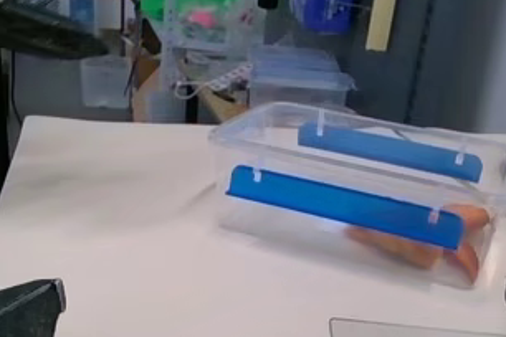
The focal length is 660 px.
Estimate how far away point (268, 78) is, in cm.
115.9
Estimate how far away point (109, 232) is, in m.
0.433
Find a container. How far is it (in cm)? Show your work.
Pixel: (400, 200)
Edges: (219, 167), (500, 217)
Span in the image = √((500 - 219)² + (217 - 167)²) = 285 px
Real span ≈ 17.9 cm
Depth = focal length · real span / span in the image = 660 · 17.9 / 285 = 41.5 cm
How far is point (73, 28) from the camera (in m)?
0.440
